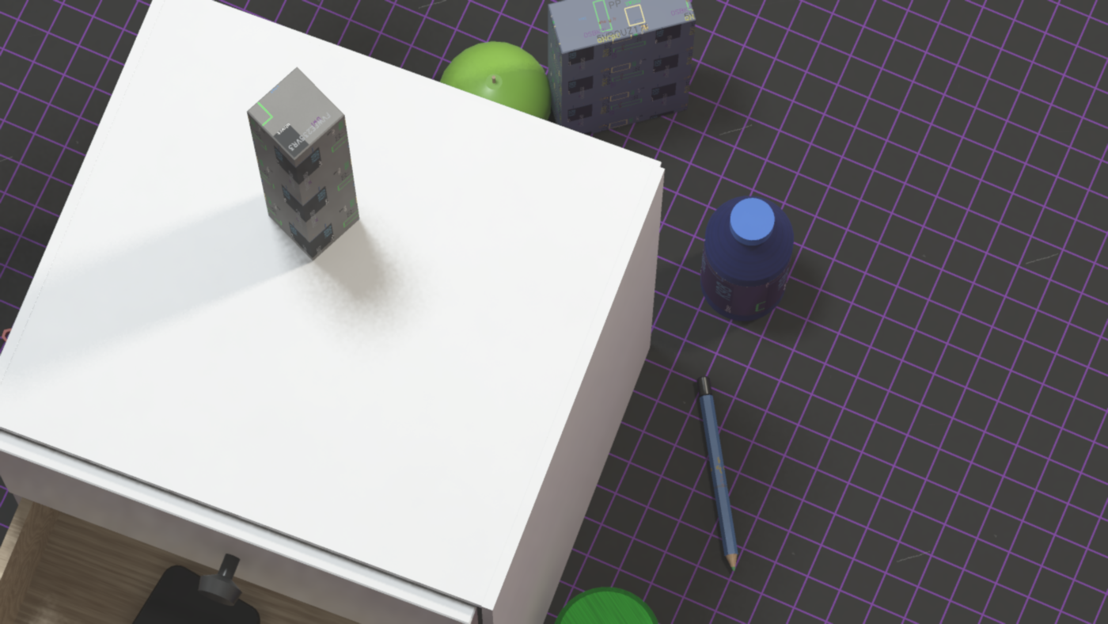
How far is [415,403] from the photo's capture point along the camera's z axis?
265.8 cm

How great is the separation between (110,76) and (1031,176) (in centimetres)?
66.9

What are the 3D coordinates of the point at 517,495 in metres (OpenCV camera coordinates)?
(-0.022, 0.111, 2.642)

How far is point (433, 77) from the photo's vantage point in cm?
315.3

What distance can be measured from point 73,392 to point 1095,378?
80.3cm

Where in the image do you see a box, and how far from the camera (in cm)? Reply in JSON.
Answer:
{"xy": [618, 61], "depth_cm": 300.2}

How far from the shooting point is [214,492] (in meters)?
2.642

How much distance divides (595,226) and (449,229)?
9.0 cm

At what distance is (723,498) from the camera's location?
3058mm

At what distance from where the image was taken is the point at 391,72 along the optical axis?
271.6cm

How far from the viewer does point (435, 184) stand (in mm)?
2696

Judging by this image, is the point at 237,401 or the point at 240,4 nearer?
the point at 237,401

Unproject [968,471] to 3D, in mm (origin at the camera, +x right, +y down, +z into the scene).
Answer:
(292, 112, 3073)

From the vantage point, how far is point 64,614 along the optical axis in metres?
2.895

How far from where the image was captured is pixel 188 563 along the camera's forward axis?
290.5 centimetres

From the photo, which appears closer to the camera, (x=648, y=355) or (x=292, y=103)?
(x=292, y=103)

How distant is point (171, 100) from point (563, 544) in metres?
0.457

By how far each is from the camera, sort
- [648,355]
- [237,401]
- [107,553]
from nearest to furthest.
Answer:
[237,401] < [107,553] < [648,355]
